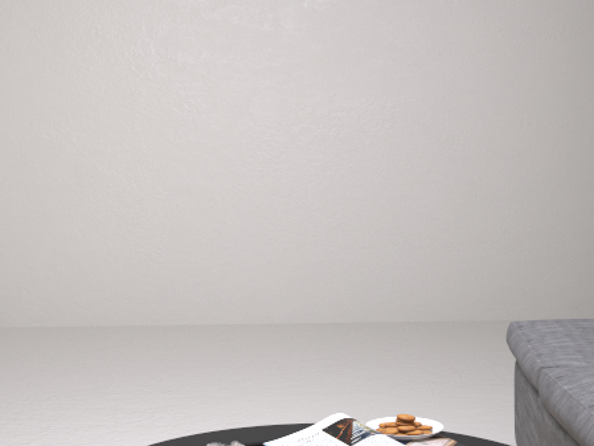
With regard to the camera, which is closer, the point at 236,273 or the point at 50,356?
the point at 50,356

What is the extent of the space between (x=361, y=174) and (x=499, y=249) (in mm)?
918

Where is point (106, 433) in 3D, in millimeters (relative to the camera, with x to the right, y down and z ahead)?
(-717, 790, 4416)

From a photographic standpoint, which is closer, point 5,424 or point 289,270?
point 5,424

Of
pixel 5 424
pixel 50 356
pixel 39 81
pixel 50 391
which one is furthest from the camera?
pixel 39 81

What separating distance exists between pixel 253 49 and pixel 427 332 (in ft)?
6.30

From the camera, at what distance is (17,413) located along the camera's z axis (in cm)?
475

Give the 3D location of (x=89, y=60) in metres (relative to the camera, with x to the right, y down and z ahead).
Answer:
(-1.23, -0.97, 6.86)

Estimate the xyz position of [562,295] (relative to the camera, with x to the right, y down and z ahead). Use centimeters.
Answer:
(155, 42, 701)

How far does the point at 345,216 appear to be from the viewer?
274 inches

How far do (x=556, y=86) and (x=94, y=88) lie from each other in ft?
8.90

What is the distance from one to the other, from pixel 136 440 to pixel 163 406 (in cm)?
53

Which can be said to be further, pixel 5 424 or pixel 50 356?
pixel 50 356

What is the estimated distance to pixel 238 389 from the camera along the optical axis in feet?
16.9

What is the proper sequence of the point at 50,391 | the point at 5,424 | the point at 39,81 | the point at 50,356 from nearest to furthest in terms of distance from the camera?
the point at 5,424, the point at 50,391, the point at 50,356, the point at 39,81

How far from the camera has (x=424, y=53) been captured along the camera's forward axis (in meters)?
6.89

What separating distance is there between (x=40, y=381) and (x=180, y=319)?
5.53 feet

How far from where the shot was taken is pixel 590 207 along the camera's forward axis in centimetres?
697

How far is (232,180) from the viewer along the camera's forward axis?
6926mm

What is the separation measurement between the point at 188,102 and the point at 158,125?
8.8 inches

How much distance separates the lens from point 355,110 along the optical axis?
691cm

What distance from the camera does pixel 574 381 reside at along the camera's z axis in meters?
3.12

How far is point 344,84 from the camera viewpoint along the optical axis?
6.90 meters
